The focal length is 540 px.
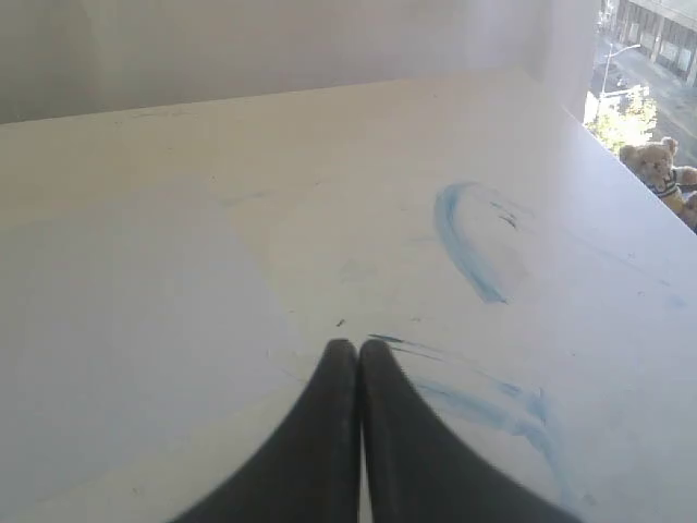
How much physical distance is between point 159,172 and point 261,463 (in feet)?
1.731

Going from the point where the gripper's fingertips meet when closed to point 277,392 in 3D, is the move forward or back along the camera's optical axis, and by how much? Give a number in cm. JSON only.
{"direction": "forward", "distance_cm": 19.7}

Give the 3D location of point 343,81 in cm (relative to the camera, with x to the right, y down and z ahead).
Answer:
(-0.5, -22.8, 78.4)

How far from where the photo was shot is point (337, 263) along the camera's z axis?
0.411 meters

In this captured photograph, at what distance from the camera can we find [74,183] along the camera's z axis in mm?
555

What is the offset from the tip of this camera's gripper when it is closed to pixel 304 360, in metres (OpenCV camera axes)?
(-0.028, 0.043, 0.216)

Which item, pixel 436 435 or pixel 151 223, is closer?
pixel 436 435

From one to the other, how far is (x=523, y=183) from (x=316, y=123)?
0.846 ft

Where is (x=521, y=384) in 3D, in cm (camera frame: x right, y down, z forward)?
(10.0, 8.4, 31.1)

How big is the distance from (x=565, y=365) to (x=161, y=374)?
246mm

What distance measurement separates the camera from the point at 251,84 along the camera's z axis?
77.4 cm

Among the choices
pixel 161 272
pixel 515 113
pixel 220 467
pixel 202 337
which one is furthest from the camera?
pixel 515 113

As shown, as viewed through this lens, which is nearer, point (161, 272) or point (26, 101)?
point (161, 272)

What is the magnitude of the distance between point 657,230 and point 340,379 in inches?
15.61

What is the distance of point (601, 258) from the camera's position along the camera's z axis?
39.4cm

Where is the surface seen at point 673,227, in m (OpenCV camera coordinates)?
(0.252, -0.008, 0.418)

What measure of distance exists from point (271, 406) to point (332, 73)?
575 mm

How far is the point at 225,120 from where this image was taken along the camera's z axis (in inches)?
25.98

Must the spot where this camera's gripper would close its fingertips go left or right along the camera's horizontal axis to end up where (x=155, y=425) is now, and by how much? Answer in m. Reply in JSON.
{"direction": "left", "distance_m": 0.110}

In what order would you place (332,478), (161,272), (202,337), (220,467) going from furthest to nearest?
(161,272) → (202,337) → (220,467) → (332,478)

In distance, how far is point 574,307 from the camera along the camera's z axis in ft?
1.168

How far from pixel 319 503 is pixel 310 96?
67.8cm

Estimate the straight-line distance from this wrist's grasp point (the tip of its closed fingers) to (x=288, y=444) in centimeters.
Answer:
4.2

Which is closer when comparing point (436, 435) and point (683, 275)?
point (436, 435)

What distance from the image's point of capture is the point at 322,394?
0.310 feet

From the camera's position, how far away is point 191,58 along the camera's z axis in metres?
0.745

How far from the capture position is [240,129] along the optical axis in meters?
0.634
